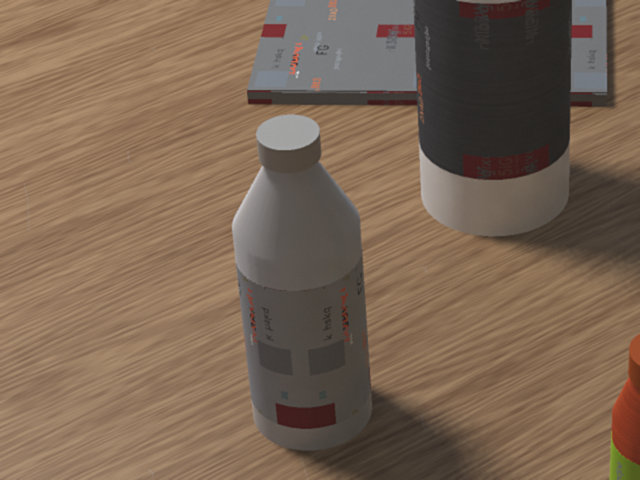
How far does the camera sit from the bottle @ <302, 294>?
a: 937 mm b: 621 mm
Answer: a
Distance of the point at <70, 9> from the lens?
a: 10445 mm b: 1376 mm c: 5314 mm d: 2704 mm
Answer: b
How far does the point at <626, 474> sit from the bottle @ <302, 294>?
a: 372 mm b: 176 mm c: 84 mm d: 40 mm
Answer: b
